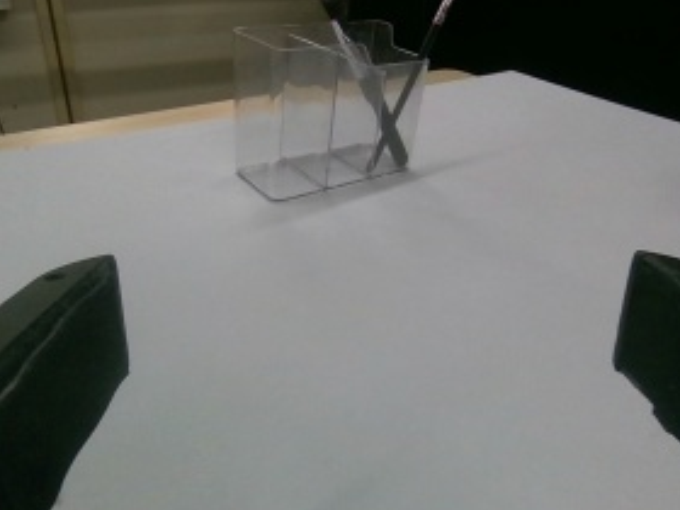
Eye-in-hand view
Find the difference in distance from the camera, the spot at (98,95) versus the spot at (479,479). (in inches) Number only.
=> 48.2
Depth comparison between the spot at (129,88) and the organiser near (326,108): which is farther?
=> spot at (129,88)
Is the distance from the camera to the brushes near (392,127) smaller than the distance from the camera to the spot at (263,501)?
=> No
Of the spot at (71,49) and the spot at (666,105), which one is farther from the camera?
=> spot at (71,49)
Any idea how far the organiser near (326,108) is from the brushes near (392,127), in inches? Number only.
=> 2.5
What distance separates the spot at (258,144) from the camera, in inches? Number only.
=> 13.6
how far away is the spot at (479,479) from the spot at (263,501)
(in inches) Number only.
=> 3.1
